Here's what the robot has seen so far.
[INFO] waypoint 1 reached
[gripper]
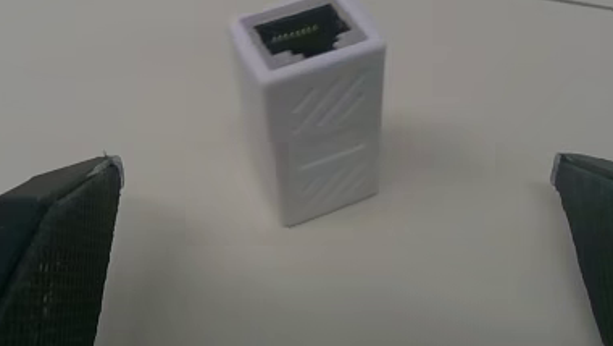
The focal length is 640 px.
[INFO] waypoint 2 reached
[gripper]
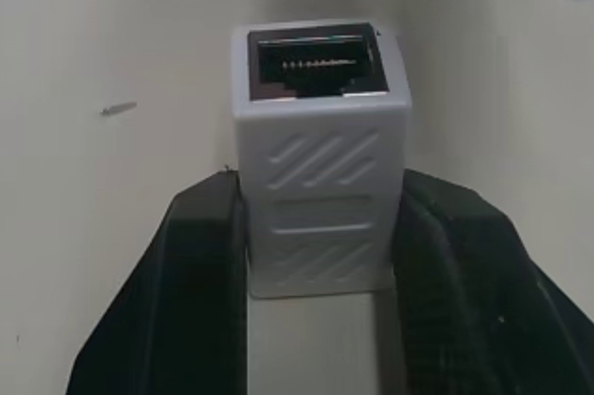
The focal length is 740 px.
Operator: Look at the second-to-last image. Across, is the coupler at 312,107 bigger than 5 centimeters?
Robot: no
